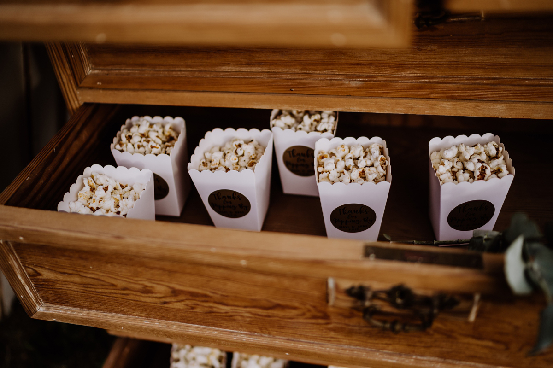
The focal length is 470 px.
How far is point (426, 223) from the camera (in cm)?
55.0
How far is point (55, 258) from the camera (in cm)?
44.6
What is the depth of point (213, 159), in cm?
54.5
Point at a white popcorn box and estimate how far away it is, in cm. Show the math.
Location: (465, 195)
Opposite edges: (454, 239), (481, 135)
Size in pixels = sqrt((481 - 454)**2 + (239 - 135)**2) = 107 px
Real size ~ 11.3 cm
Distance from the camera = focal length * real size / size in pixels = 470 * 11.3 / 107 = 49.6 cm
